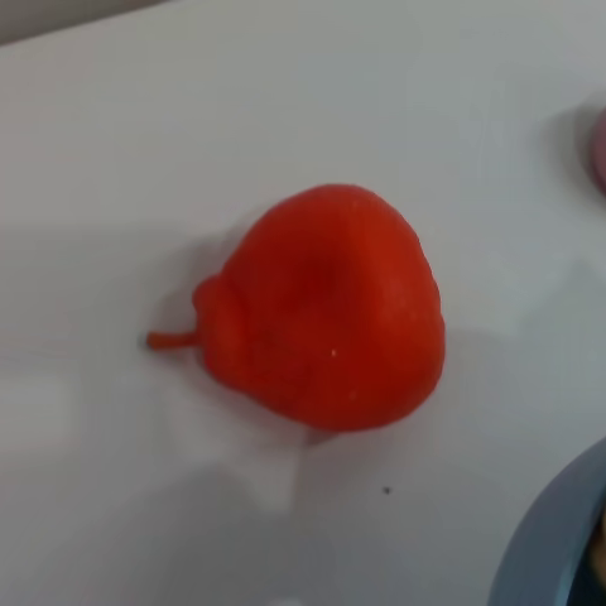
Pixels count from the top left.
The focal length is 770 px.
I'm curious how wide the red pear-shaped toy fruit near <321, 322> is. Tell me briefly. Something like 3.1 inches.
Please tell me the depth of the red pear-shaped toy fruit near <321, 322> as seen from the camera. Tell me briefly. Somewhere near 9.5 inches.
